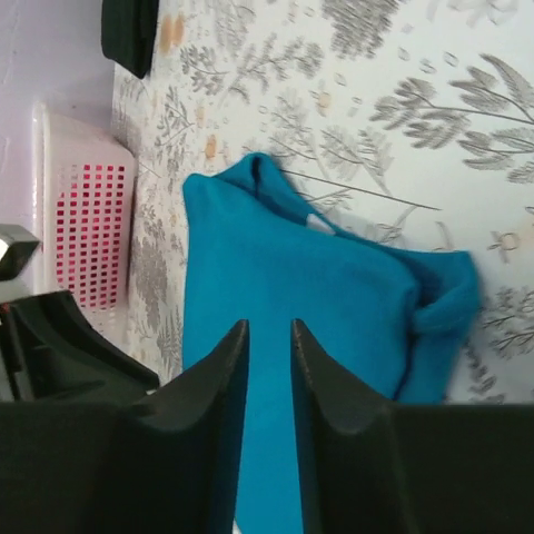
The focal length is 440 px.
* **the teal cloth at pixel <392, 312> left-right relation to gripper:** right
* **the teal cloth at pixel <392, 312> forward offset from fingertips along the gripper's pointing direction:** 14mm
